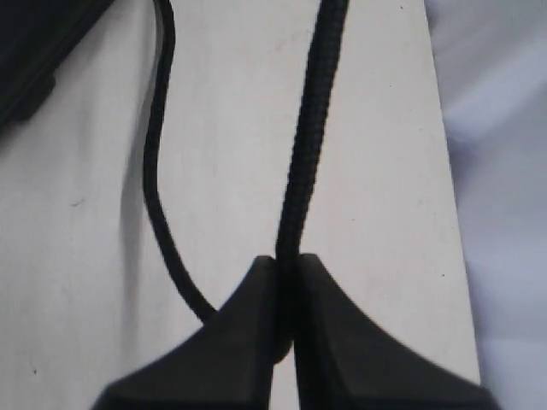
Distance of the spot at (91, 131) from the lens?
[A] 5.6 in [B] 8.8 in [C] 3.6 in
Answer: B
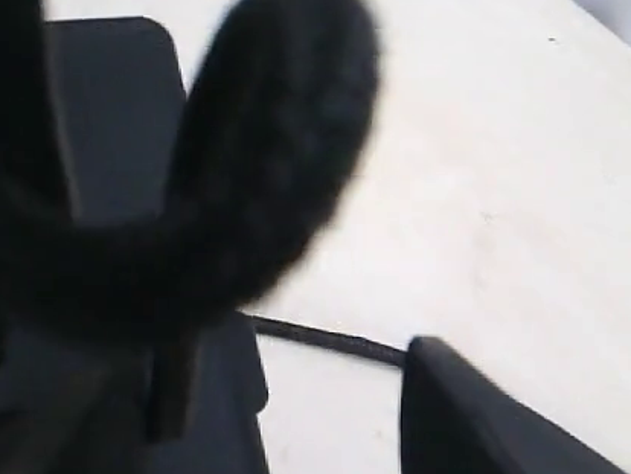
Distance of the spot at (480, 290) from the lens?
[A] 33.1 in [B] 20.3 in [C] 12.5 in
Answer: C
